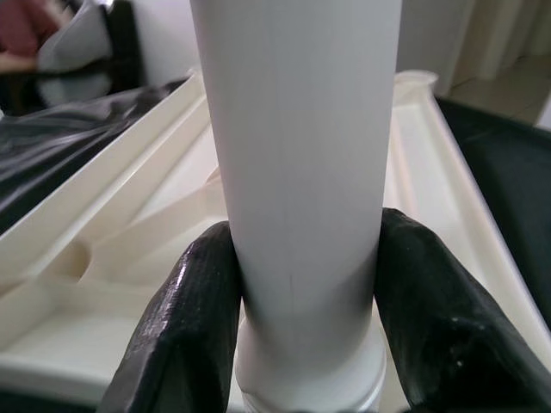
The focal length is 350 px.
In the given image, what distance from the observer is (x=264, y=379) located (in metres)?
0.087

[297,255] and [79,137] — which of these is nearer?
[297,255]

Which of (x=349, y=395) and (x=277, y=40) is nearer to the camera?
(x=277, y=40)

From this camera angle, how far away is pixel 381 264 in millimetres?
79

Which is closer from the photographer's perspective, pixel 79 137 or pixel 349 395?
pixel 349 395

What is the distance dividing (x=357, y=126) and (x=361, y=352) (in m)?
0.058

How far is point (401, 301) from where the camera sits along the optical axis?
70 millimetres

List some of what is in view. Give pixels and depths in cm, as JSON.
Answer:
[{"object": "white table leg", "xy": [298, 129], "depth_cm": 6.1}]

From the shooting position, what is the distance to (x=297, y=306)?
0.248 feet

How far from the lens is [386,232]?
0.079 metres

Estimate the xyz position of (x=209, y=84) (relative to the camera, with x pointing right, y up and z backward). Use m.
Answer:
(-0.013, 0.023, -0.067)

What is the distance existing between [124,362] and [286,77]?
0.181ft

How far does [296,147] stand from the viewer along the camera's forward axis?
0.205ft

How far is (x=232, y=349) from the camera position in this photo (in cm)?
7.4

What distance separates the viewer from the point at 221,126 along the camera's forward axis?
68 mm

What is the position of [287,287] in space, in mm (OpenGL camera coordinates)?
(2, -18, -74)

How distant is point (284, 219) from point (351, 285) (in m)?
0.023

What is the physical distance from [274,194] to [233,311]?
0.091ft
